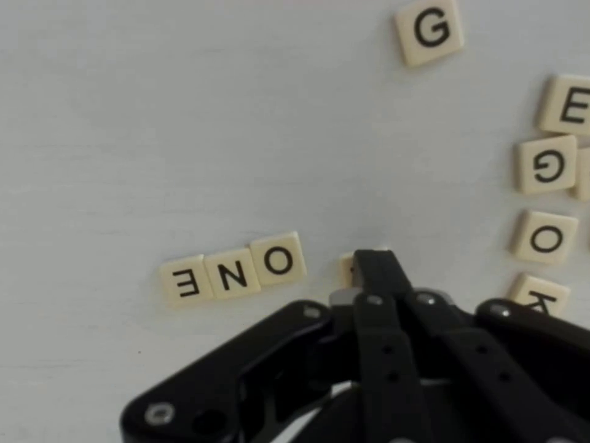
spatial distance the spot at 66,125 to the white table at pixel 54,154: 1.3 cm
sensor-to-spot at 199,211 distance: 17.5 cm
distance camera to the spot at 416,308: 12.4 cm
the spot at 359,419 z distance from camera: 8.3 cm
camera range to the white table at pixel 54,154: 16.9 cm
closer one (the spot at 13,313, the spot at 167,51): The spot at 167,51
